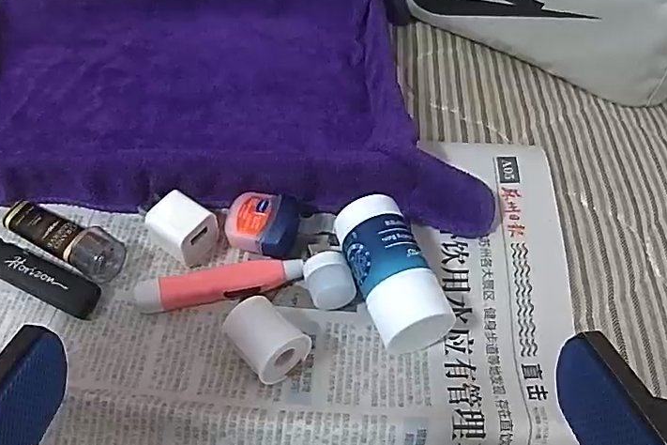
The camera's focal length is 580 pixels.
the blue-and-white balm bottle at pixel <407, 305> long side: 3 inches
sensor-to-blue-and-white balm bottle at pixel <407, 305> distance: 10 inches
